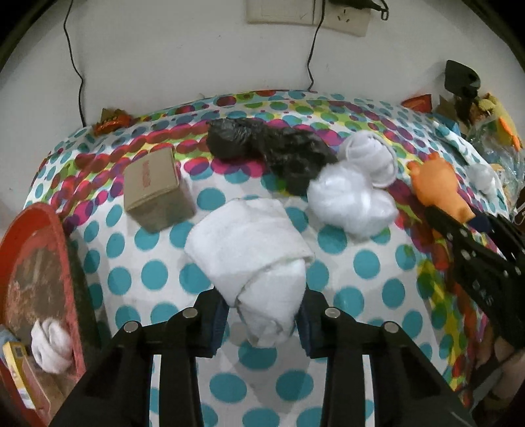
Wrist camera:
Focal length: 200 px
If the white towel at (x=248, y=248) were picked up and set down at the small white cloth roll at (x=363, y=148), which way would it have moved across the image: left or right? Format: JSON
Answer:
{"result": "right"}
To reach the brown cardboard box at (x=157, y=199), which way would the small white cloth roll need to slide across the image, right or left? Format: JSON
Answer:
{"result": "left"}
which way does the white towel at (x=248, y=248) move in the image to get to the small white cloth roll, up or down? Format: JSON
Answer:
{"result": "up"}
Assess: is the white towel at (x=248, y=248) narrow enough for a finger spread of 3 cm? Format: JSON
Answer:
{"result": false}
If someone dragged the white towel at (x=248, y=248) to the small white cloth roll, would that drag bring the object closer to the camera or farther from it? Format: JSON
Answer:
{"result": "farther"}
